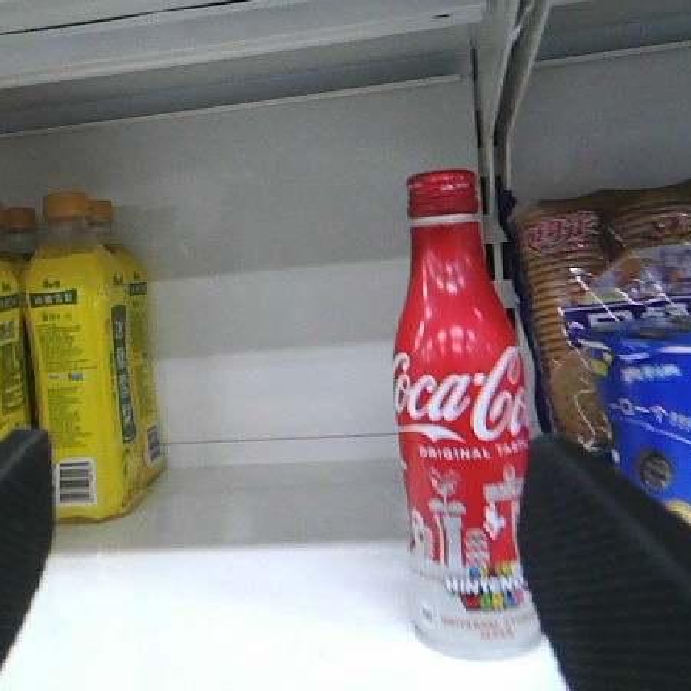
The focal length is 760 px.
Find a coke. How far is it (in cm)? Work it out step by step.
Pixel: (460, 401)
Edges: (442, 172), (480, 658)
Apparent span = √((480 − 442)² + (658 − 172)²) = 487 px
True span ≈ 18.7 cm
Distance = focal length × true span / apparent span = 760 × 18.7 / 487 = 29.2 cm
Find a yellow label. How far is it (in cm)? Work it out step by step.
Pixel: (73, 286)
Edges: (71, 249), (93, 518)
Apparent span = √((93 − 71)² + (518 − 249)²) = 270 px
True span ≈ 17.3 cm
Distance = focal length × true span / apparent span = 760 × 17.3 / 270 = 48.7 cm
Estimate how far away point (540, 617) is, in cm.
11.2
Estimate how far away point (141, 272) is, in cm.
58.1
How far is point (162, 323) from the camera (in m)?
0.598
